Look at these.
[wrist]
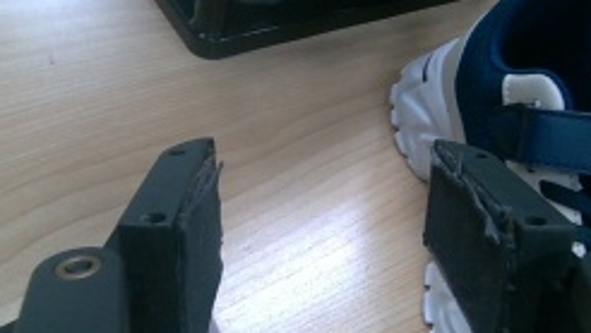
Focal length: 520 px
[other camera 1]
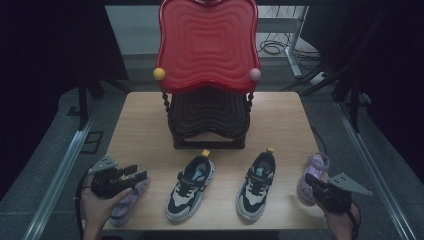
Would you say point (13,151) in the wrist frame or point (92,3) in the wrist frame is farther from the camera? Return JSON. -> {"answer": "point (92,3) in the wrist frame"}
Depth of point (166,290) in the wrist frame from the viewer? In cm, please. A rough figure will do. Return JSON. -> {"answer_cm": 8}
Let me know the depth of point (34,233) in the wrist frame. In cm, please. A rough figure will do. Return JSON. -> {"answer_cm": 20}
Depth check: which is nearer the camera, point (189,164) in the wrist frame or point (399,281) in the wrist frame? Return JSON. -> {"answer": "point (189,164) in the wrist frame"}
